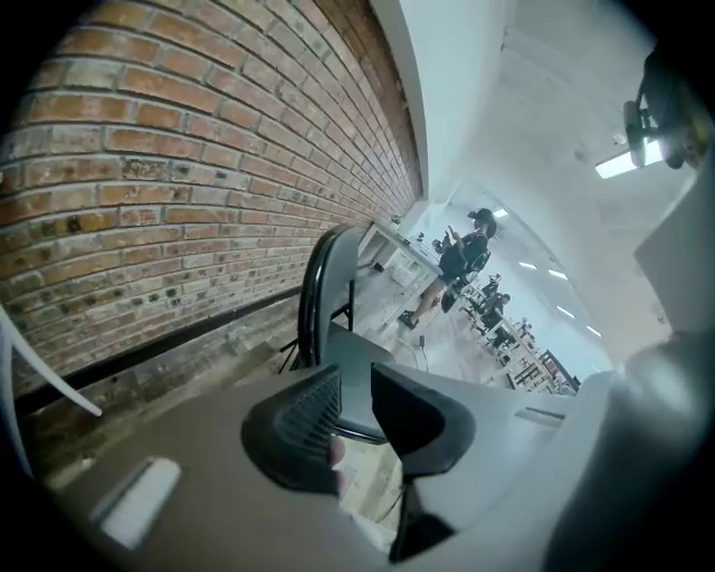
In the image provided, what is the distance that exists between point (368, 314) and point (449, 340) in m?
1.557

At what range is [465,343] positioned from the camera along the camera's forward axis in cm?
263.9

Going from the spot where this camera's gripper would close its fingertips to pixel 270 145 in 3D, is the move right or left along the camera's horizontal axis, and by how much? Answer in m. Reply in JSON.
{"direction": "left", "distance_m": 0.271}

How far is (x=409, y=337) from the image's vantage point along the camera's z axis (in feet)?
5.759

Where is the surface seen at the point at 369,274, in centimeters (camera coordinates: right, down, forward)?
(18.0, -14.9, 253.0)

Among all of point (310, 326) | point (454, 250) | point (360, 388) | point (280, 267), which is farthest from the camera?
point (454, 250)

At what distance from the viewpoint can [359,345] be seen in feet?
2.153

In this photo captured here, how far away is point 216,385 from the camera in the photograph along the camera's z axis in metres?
0.530

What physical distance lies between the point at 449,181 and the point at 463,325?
3006 millimetres

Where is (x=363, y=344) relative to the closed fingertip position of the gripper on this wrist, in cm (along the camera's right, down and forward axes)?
(1.9, 19.7, 56.7)

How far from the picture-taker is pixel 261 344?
2.687 feet

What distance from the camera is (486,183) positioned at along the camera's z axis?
1973mm

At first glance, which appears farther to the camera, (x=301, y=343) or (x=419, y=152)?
(x=419, y=152)

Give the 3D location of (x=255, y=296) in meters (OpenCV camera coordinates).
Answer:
(-0.577, 0.071, 0.876)

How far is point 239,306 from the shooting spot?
0.811 metres

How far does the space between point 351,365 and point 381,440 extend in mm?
259

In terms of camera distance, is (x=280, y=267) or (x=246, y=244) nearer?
(x=246, y=244)

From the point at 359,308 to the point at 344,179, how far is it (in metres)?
1.163

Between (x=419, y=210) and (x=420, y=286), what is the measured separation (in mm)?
1537

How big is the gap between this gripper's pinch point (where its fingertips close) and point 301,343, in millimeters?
120

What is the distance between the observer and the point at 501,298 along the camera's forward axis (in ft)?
11.315

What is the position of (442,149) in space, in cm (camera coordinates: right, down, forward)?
(76.2, -120.4, 117.8)

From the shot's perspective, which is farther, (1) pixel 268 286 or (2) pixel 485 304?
(2) pixel 485 304

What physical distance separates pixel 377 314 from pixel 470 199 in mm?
2722

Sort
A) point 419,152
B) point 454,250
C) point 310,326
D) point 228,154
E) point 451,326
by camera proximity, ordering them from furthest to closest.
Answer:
point 451,326
point 454,250
point 419,152
point 228,154
point 310,326

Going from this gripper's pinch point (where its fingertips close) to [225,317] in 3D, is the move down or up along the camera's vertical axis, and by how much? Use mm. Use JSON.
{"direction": "down", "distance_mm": 121}

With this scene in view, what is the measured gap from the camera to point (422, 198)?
2.346 metres
